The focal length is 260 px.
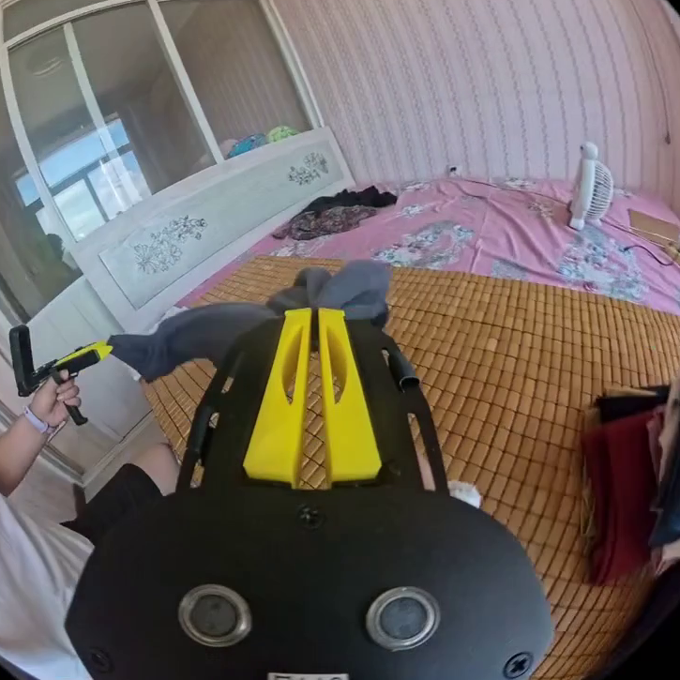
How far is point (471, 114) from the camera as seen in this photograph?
144.7 cm

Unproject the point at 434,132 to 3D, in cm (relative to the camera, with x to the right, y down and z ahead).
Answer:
(86.5, -171.3, 172.3)

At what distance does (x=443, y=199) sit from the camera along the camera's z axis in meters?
1.58

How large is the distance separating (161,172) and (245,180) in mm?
645

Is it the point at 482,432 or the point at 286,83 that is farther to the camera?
the point at 286,83

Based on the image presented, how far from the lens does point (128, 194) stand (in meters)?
1.21

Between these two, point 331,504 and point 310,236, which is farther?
point 310,236

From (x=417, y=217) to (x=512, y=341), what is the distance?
1.11 metres

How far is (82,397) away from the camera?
1.33m

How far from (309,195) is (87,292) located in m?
1.97

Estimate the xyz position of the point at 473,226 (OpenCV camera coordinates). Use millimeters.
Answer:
(710, -567, 1200)

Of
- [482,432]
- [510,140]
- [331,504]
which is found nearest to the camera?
[331,504]

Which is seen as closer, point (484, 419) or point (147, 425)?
point (484, 419)

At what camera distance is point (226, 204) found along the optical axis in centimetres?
163.8

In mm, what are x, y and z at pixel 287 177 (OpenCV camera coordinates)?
(-431, -1385, 1944)

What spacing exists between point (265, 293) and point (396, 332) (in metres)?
0.75

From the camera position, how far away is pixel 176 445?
71.1cm

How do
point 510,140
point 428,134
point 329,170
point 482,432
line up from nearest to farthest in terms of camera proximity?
1. point 482,432
2. point 510,140
3. point 428,134
4. point 329,170

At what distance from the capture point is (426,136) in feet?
5.87

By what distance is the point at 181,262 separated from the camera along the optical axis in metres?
1.51

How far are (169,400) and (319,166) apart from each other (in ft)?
7.65

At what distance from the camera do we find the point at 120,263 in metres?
1.22

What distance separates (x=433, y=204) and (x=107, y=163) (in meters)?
2.22
